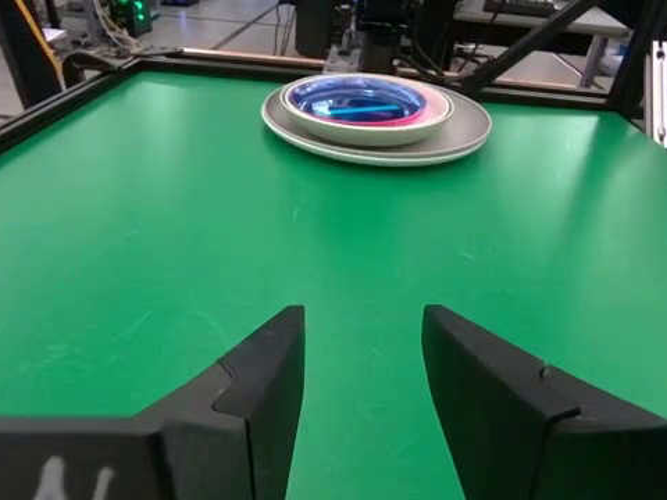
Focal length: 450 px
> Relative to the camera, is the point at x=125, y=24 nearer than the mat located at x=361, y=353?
no
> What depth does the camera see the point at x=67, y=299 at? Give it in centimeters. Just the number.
27.7
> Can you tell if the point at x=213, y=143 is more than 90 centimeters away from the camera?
no
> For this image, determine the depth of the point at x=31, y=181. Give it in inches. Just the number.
15.4
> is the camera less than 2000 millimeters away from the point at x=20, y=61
yes
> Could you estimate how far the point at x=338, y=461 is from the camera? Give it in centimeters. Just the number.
20.5
